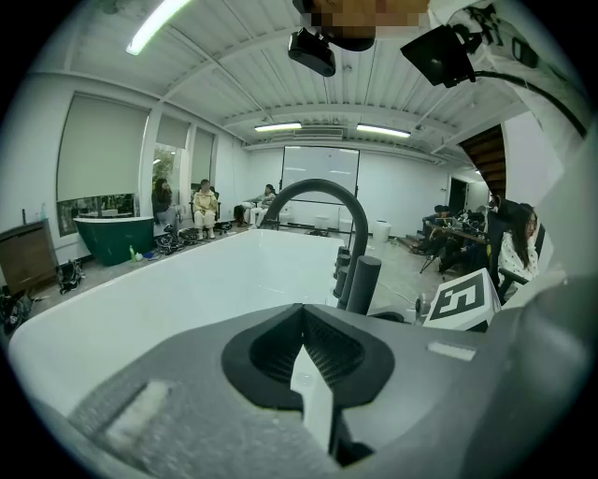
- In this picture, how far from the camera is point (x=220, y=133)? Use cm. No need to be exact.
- 290 cm.
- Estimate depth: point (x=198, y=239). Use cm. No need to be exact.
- 219 cm.
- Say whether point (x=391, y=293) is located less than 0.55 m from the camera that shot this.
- No.
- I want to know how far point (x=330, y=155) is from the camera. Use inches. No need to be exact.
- 76 in.
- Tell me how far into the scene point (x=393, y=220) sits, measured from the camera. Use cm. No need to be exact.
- 360 cm.
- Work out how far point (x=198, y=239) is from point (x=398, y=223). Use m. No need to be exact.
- 4.88 m.
